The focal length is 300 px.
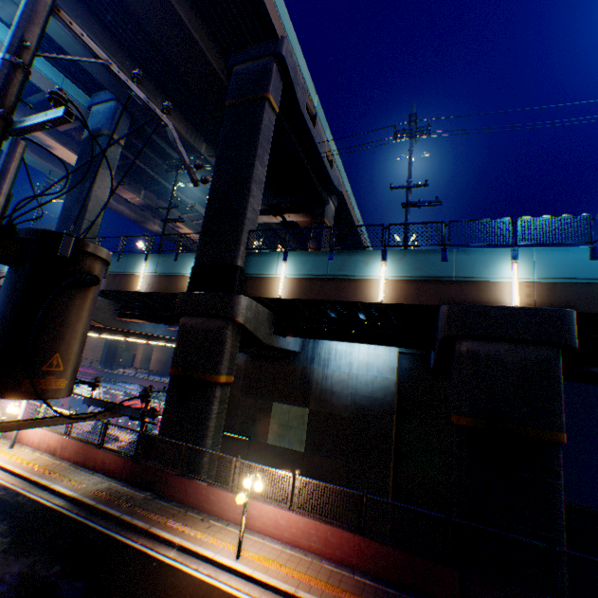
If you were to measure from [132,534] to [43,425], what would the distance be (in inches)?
407

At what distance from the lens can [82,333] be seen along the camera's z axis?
126 inches

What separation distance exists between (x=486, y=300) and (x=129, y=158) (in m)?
35.6

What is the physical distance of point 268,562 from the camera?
31.4 feet

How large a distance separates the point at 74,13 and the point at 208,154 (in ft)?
42.1

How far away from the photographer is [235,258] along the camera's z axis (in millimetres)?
16447

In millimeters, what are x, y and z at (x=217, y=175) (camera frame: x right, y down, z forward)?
(-4938, -7480, 18342)

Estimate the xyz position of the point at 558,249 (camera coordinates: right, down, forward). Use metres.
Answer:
(10.10, -1.93, 11.77)

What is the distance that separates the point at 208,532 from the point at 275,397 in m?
13.1

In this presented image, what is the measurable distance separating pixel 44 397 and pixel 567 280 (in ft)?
50.2

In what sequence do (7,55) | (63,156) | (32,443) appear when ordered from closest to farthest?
(7,55), (32,443), (63,156)

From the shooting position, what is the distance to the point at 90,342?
56921mm

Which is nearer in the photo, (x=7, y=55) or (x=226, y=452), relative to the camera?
(x=7, y=55)

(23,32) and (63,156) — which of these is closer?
(23,32)

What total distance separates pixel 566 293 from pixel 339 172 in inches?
1042

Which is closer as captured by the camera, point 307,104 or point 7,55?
point 7,55

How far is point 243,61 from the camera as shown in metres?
19.8

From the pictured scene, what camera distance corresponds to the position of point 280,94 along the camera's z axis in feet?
64.6

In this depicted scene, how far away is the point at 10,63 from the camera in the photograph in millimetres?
2766

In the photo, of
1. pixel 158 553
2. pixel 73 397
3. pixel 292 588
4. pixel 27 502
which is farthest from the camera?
pixel 73 397

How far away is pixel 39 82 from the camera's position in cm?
2364

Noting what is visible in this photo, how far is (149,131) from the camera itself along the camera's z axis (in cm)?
2636

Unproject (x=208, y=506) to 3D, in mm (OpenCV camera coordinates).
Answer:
(-3578, 8154, 11981)
